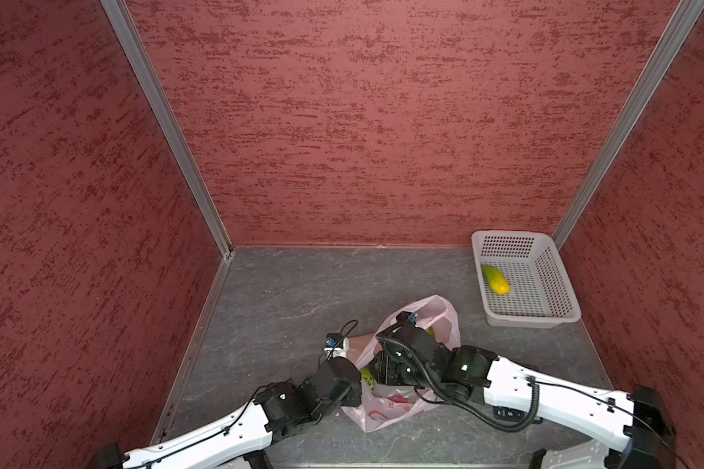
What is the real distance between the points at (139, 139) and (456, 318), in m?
0.87
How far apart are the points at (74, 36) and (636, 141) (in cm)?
128.0
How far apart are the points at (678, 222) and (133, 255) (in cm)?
124.7
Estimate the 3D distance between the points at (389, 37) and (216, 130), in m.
0.52
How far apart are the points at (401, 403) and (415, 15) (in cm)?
87.9
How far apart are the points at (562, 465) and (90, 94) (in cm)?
113.3
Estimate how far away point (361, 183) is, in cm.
106.2
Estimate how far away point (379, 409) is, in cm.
82.5
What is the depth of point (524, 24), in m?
0.75
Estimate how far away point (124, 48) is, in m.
0.76
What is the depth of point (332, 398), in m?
0.59
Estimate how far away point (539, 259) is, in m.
1.16
